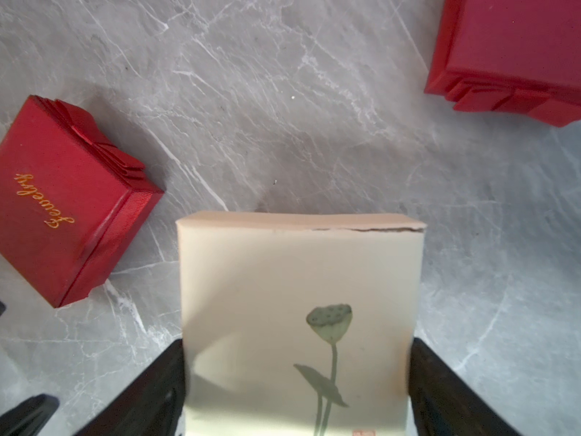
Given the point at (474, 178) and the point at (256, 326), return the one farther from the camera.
the point at (474, 178)
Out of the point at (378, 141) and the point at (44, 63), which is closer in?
the point at (378, 141)
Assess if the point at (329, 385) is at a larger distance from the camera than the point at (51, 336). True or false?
false
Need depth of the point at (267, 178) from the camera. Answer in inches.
6.5 inches
